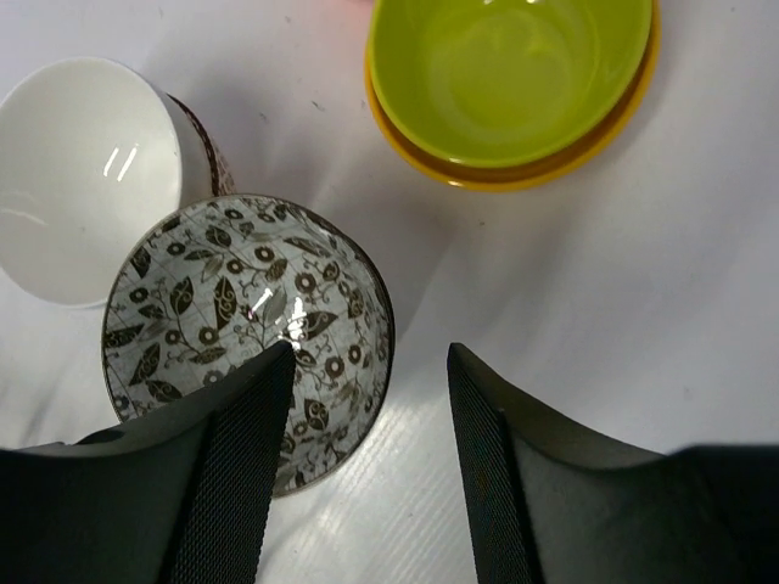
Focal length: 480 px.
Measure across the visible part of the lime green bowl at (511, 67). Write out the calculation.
Actual size ≈ 10.2 cm
Edge pixels: (374, 84), (628, 84)
Apparent size = 628 − 374 = 254 px
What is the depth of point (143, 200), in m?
0.259
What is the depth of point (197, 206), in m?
0.183
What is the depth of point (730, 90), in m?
0.224
